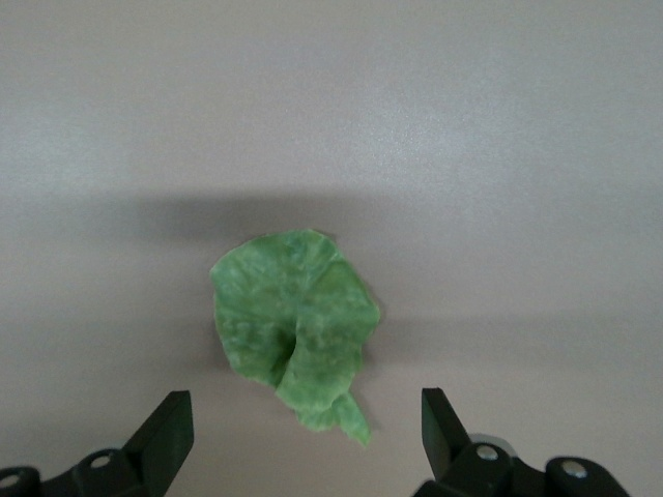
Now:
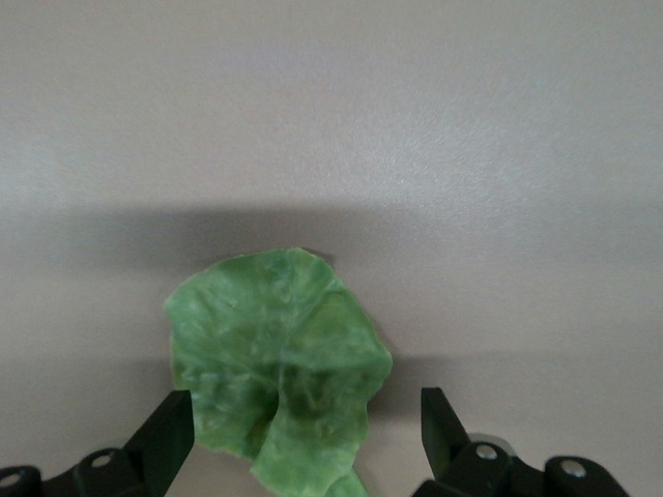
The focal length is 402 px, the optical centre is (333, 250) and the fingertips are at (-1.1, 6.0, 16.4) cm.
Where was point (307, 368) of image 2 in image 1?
[316, 316]
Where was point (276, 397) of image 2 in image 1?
[293, 339]
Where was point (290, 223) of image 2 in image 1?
[303, 209]
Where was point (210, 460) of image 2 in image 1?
[245, 387]
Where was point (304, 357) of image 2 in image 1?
[314, 309]
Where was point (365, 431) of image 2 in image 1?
[359, 364]
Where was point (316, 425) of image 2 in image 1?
[323, 357]
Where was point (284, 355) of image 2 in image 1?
[300, 307]
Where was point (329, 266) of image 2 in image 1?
[333, 243]
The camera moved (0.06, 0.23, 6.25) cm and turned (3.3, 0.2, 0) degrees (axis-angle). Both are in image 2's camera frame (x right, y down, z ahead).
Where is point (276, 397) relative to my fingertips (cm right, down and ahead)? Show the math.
In image 1: (293, 339)
Lens distortion: small
Corrected for the turn = (293, 339) rotated by (-3.3, -0.2, 0) degrees = (291, 364)
Disparity in y = 364 − 397 = -33 px
Pixels from centre = 364 − 250 = 114 px
Depth = (focal length × move down − pixels from centre × move ahead) ÷ disparity = (402 × 0.23 − 114 × 6.25) ÷ (-33) = (92.46 − 712.5) ÷ (-33) = -620.04 ÷ (-33) = 18.8 cm
Right of the camera = (x − centre x) × depth ÷ focal length = (276 − 333) × 18.8 ÷ 402 = -2.7 cm
Down from the camera = (y − centre y) × depth ÷ focal length = (397 − 250) × 18.8 ÷ 402 = 6.9 cm
From the fingertips = (right, down, depth) − fingertips = (-2.7, 6.9, 18.8) − (-1.1, 6.0, 16.4) = (-1.6, 0.9, 2.4) cm
If I closed now, would that point be between the fingertips? no
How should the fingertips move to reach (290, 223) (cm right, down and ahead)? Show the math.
In image 1: (303, 209)
Lens distortion: small, but there's too little parallax to triangulate reliably
Depth by eye ≈ 18.4 cm
Right of the camera = (x − centre x) × depth ÷ focal length = (290 − 333) × 18.4 ÷ 402 = -2.0 cm
Down from the camera = (y − centre y) × depth ÷ focal length = (223 − 250) × 18.4 ÷ 402 = -1.2 cm
From the fingertips = (right, down, depth) − fingertips = (-2.0, -1.2, 18.4) − (-1.1, 6.0, 16.4) = (-0.9, -7.2, 2.0) cm
If I closed now, would that point be between the fingertips? no
